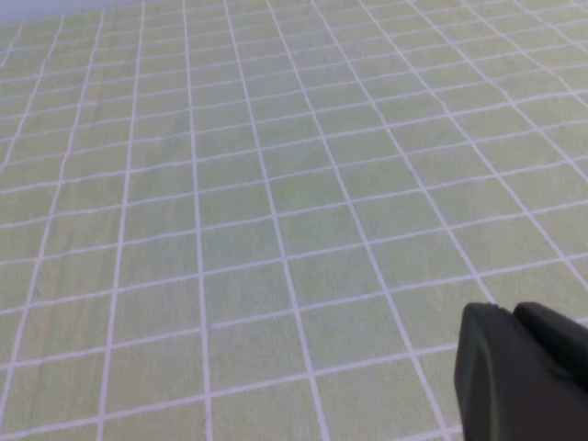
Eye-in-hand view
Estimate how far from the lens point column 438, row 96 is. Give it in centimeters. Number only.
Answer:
41.2
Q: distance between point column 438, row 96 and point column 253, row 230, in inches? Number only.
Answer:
7.4
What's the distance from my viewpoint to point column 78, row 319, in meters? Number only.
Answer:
0.290
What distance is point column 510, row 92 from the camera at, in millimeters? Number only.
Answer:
406
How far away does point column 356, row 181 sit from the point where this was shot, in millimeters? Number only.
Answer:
344
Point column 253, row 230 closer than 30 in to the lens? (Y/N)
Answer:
Y.
